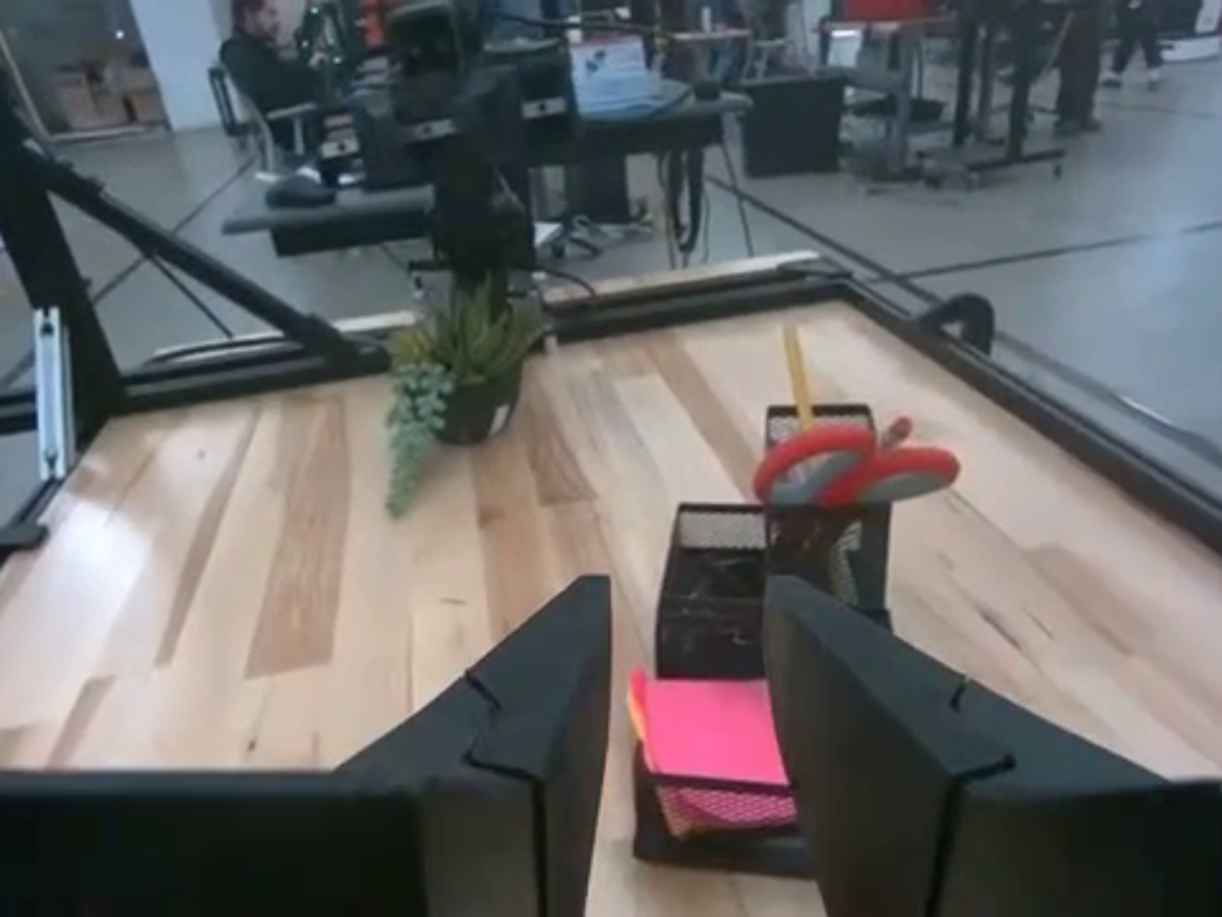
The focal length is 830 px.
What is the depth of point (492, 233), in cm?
59.9
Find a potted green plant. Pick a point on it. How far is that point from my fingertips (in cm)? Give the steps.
Where the fingertips would meet: at (692, 606), depth ≈ 10.9 cm
Potted green plant: at (459, 352), depth ≈ 60.8 cm
Ahead = object depth − fingertip depth = 60.8 − 10.9 = 49.9 cm
Right of the fingertips ≈ -12.3 cm
Down from the fingertips ≈ -10.1 cm
Total distance = √(ahead² + right² + down²) = √(49.9² + (-12.3)² + (-10.1)²) = 52.4 cm
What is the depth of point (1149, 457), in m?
0.516
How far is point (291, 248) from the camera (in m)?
1.199
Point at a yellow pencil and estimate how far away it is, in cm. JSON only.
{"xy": [803, 408], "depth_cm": 43.3}
